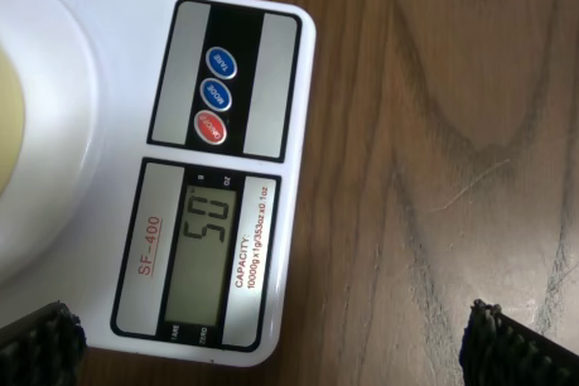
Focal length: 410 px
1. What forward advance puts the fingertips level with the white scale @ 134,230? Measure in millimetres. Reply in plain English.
About 64 millimetres.
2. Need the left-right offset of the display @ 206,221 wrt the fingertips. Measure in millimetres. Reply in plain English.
Roughly 26 millimetres to the left.
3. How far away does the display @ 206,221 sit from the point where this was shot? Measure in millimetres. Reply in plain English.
Looks like 160 millimetres.
